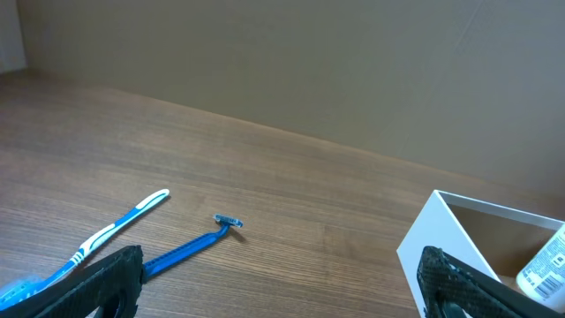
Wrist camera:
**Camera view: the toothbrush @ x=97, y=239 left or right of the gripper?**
Left

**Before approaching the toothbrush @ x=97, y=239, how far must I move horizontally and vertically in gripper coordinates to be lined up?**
179 millimetres left / 118 millimetres down

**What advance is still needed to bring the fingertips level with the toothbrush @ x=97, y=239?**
About 141 millimetres

